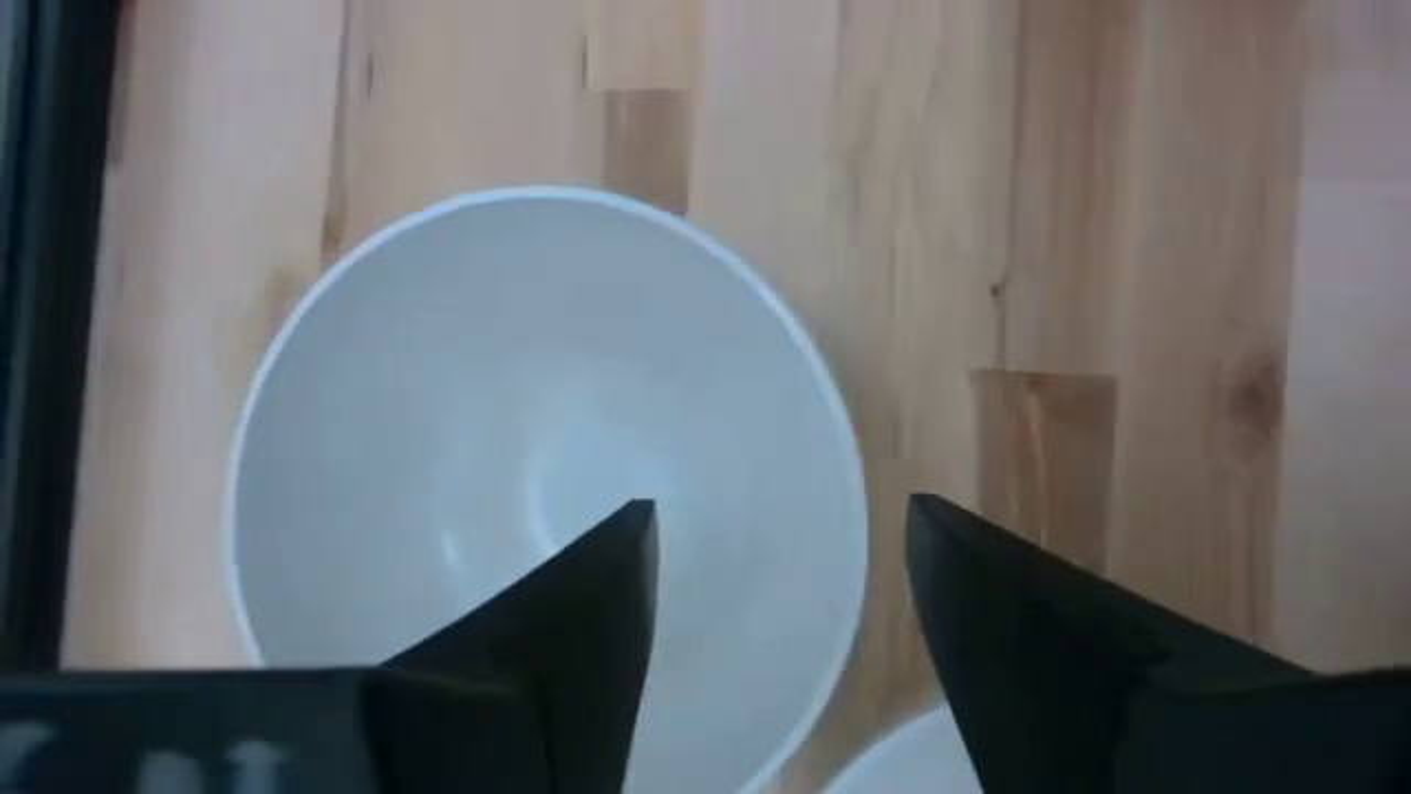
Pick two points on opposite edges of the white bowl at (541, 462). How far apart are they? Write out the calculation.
Actual size ≈ 14.7 cm
Opposite edges: (259, 366), (865, 577)
Size in pixels = √((865 − 259)² + (577 − 366)²) = 642 px
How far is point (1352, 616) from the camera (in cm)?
19.3
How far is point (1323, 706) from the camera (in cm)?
4.1
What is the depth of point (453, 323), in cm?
18.6
